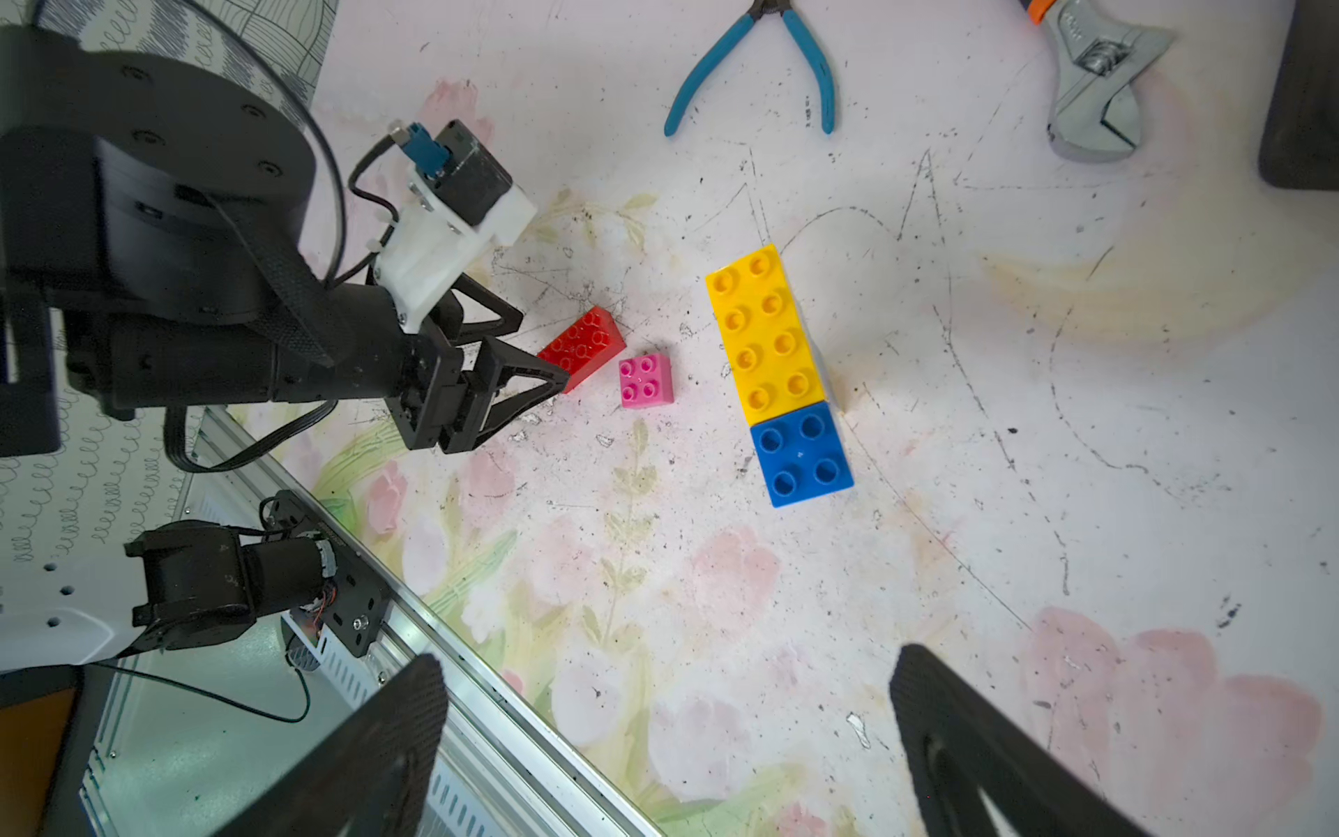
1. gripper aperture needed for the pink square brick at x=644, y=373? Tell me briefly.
36 mm, roughly.
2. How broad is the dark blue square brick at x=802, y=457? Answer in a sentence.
It measures about 30 mm.
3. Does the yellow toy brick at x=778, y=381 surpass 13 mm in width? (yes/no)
Yes
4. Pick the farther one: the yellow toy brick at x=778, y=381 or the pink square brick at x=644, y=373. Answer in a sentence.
The more distant is the pink square brick.
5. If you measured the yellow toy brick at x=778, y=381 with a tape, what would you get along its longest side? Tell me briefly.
63 mm.
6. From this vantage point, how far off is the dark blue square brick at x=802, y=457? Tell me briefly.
Roughly 181 mm.
